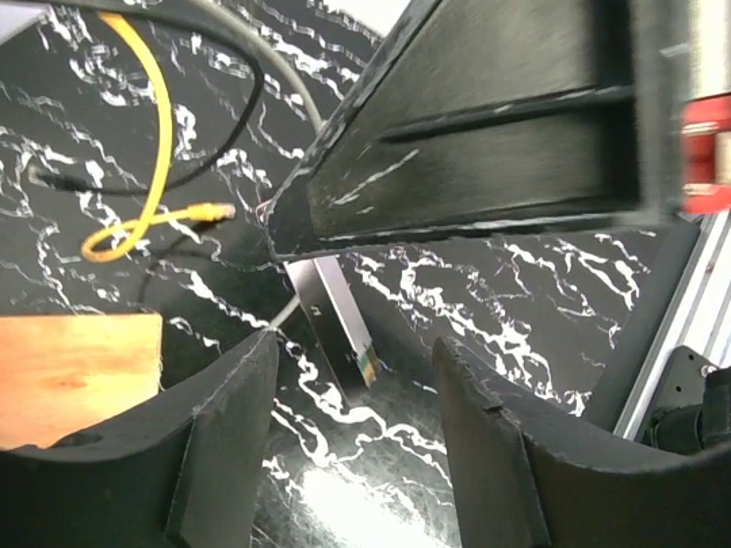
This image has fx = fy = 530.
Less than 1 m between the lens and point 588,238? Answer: Yep.
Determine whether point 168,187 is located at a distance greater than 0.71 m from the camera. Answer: Nope.
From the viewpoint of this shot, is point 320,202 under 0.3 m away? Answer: Yep.
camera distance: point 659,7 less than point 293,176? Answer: Yep.
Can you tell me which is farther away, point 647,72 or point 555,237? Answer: point 555,237
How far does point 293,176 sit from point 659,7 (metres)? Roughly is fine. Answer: It comes to 0.08 m.
